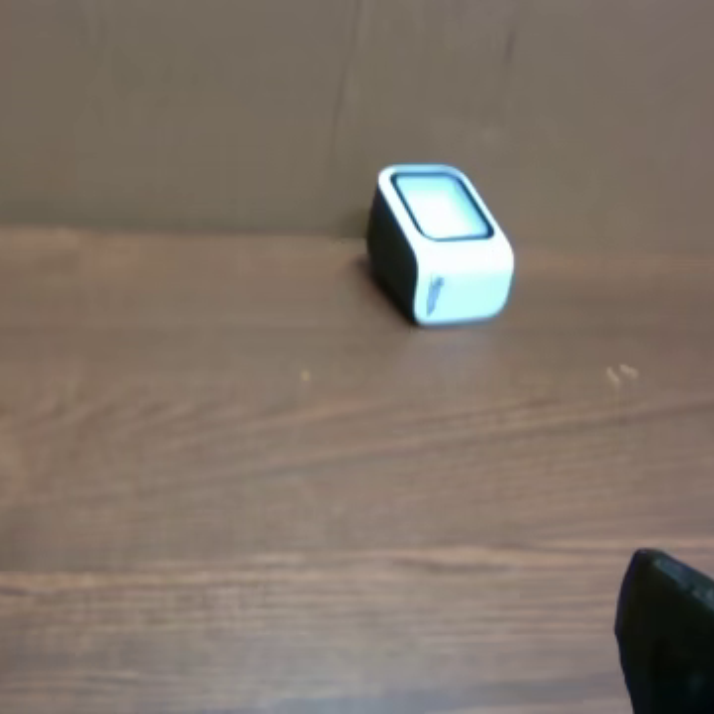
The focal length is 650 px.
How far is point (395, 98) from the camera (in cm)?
57.8
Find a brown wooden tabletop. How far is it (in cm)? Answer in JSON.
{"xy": [229, 437], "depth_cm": 39.0}
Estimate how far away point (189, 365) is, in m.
0.444
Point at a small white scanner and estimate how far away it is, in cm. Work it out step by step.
Pixel: (443, 244)
Endpoints: (368, 248), (507, 239)
Apparent span = √((507 - 368)² + (248 - 239)²) = 139 px
Real span ≈ 11.3 cm
Depth = focal length × real span / apparent span = 650 × 11.3 / 139 = 52.8 cm
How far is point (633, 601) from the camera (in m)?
0.084
